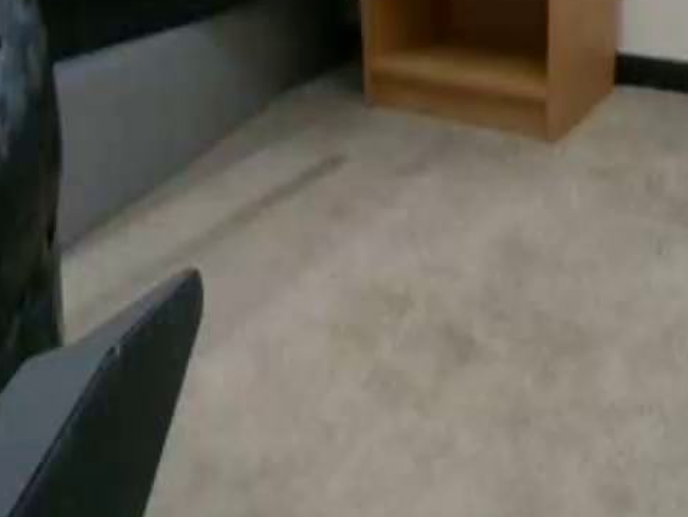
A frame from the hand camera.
### What distance is there between the spot at pixel (x=481, y=213) and the spot at pixel (x=528, y=477)? Give it in centimeters. Roughly is fine.
About 43 centimetres

### Let me know the depth of the spot at pixel (x=376, y=68). Give it in centimeters. Roughly is fine.
About 135 centimetres

### What's the z-distance of the spot at pixel (x=399, y=267) from the camera? Give it in centimeters. Roughly is fine.
About 89 centimetres

### Please estimate how far the spot at pixel (x=399, y=267) lies from the spot at pixel (x=576, y=287). Give it in centimeters. Roughly is fine.
About 22 centimetres

### depth from camera for the spot at pixel (x=576, y=287)
Give it in centimeters. Roughly is fine.
About 81 centimetres

### Which object, the spot at pixel (x=528, y=477) or the spot at pixel (x=246, y=133), has more distance to the camera?
The spot at pixel (x=246, y=133)

